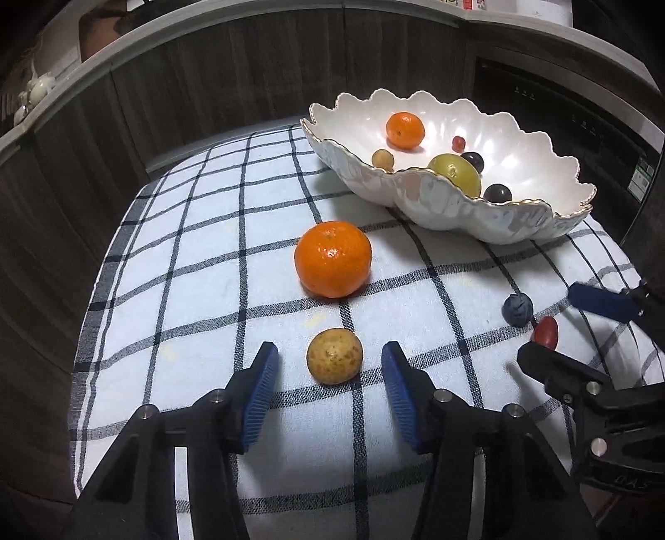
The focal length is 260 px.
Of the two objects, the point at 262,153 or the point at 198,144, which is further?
the point at 198,144

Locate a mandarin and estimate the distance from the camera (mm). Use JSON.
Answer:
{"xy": [332, 260], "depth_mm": 130}

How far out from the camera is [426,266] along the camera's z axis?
0.530 ft

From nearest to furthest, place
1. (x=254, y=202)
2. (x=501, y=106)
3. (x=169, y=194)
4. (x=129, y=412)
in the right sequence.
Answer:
(x=129, y=412)
(x=254, y=202)
(x=169, y=194)
(x=501, y=106)

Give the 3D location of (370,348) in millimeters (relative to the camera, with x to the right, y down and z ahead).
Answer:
(21, 34, 129)

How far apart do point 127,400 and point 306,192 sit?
21.9 centimetres

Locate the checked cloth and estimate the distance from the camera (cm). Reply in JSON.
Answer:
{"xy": [187, 291], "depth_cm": 15.8}

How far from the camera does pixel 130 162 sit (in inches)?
19.31

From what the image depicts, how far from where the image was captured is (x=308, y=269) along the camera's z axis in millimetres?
133

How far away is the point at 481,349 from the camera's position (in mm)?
121

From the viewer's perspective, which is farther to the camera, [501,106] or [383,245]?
[501,106]

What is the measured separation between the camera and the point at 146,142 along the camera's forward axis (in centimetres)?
47.4

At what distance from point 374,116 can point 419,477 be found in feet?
1.15

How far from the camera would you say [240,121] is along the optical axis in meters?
0.53

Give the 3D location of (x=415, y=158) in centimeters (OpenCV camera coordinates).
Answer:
(9.7, -14.2, 25.3)

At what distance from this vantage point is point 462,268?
6.27 inches

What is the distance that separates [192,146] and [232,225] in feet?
1.79

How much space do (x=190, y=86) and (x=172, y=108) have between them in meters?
0.07

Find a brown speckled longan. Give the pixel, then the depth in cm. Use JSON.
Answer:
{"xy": [334, 356], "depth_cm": 10.6}

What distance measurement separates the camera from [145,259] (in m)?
0.18
